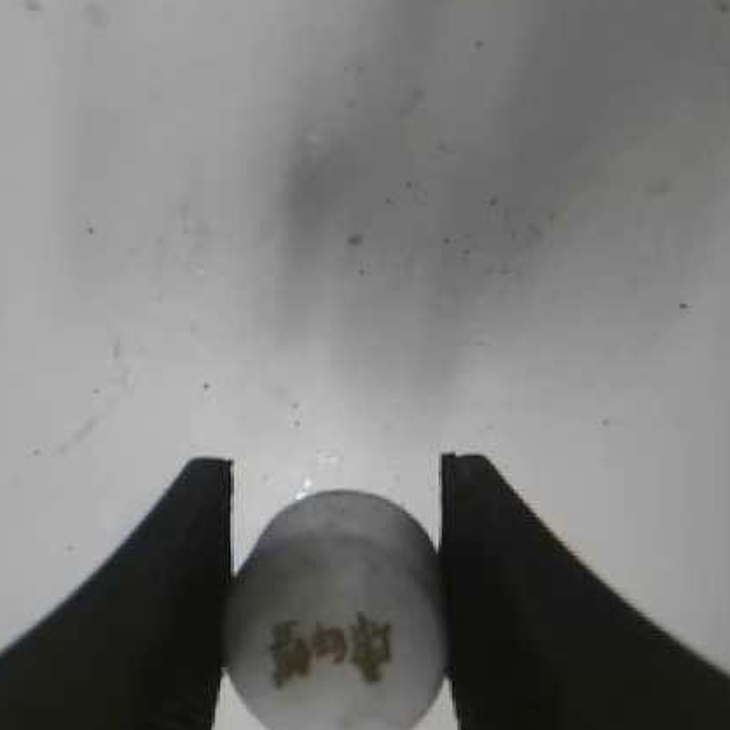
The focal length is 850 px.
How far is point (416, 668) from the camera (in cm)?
10.4
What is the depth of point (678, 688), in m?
0.067
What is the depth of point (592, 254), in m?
0.141
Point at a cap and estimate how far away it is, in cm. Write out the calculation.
Pixel: (332, 622)
Endpoints: (226, 623), (442, 623)
Size in the image = 442 - 226 = 216 px
Actual size ~ 2.7 cm
Depth = focal length * actual size / size in the image = 850 * 2.7 / 216 = 10.6 cm
